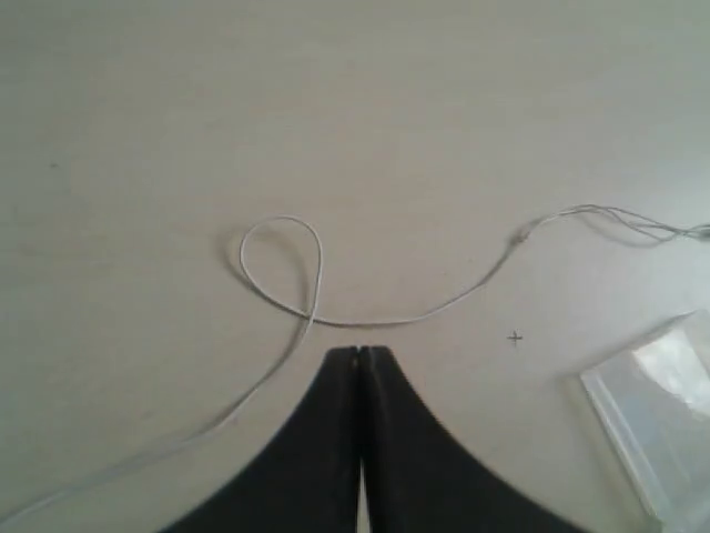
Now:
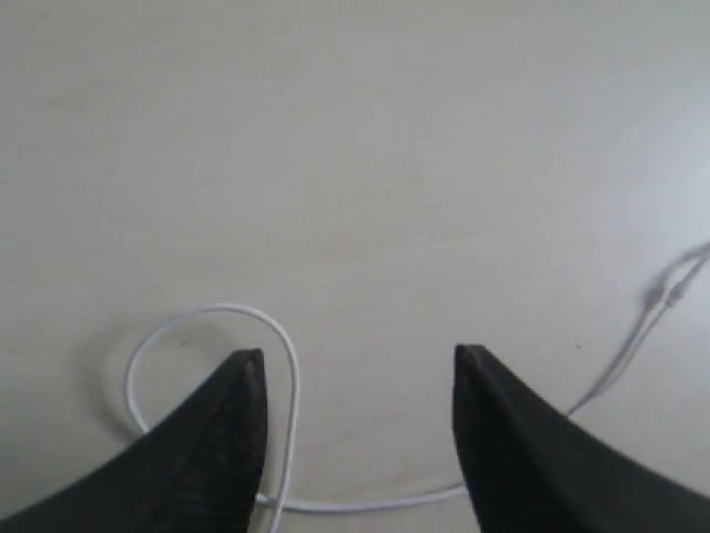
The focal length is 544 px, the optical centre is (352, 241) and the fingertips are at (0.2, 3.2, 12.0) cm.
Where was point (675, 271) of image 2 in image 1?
[526, 228]
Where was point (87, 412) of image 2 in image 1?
[221, 265]
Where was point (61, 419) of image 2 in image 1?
[209, 267]
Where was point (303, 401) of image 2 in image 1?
[325, 267]
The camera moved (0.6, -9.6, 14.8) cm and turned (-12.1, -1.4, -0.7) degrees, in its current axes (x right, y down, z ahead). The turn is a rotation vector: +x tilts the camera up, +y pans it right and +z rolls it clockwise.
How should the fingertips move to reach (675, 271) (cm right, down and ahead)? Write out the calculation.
Same point in image 1: (526, 228)
Lens distortion: small
With the camera's turn undone = (526, 228) rotated by (12.1, 1.4, 0.7) degrees = (547, 112)
Parallax in y = 112 − 271 = -159 px
Pixels from centre = 112 − 241 = -129 px
Depth = (focal length × move down − pixels from centre × move ahead) / parallax = (544 × (-9.6) − (-129) × 14.8) / (-159) = (-5222.4 − (-1909.2)) / (-159) = -3313.2 / (-159) = 20.8 cm
Right of the camera ≈ 12.2 cm
Down from the camera ≈ 1.1 cm
Offset = (right, down, depth) − fingertips = (12.2, 1.1, 20.8) − (0.2, 3.2, 12.0) = (12.0, -2.1, 8.8) cm
Between the fingers? no
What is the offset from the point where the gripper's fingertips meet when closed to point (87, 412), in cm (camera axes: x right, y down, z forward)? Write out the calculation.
Same point in image 1: (221, 265)
Lens distortion: small
With the camera's turn undone = (221, 265) rotated by (12.1, 1.4, 0.7) degrees = (234, 148)
Parallax in y = 148 − 412 = -264 px
Pixels from centre = 148 − 241 = -93 px
Depth = (focal length × move down − pixels from centre × move ahead) / parallax = (544 × (-9.6) − (-93) × 14.8) / (-264) = (-5222.4 − (-1376.4)) / (-264) = -3846 / (-264) = 14.6 cm
Right of the camera = (x − centre x) × depth / focal length = (87 − 352) × 14.6 / 544 = -7.1 cm
Down from the camera = (y − centre y) × depth / focal length = (412 − 241) × 14.6 / 544 = 4.6 cm
Offset = (right, down, depth) − fingertips = (-7.1, 4.6, 14.6) − (0.2, 3.2, 12.0) = (-7.3, 1.4, 2.6) cm
Between the fingers? no
